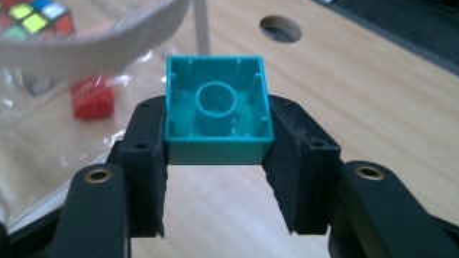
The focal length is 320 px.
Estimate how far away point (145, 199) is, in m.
0.071
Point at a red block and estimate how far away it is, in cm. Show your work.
Pixel: (93, 97)
Edges: (71, 101), (112, 94)
Size in pixels = √((112 − 71)² + (101 − 94)²) = 42 px
Physical size ≈ 3.3 cm
Distance = focal length × physical size ÷ size in pixels = 320 × 3.3 ÷ 42 = 25.1 cm
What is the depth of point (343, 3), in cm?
164.2
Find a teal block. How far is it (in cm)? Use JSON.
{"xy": [217, 125], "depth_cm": 9.0}
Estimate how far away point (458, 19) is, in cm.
168.8
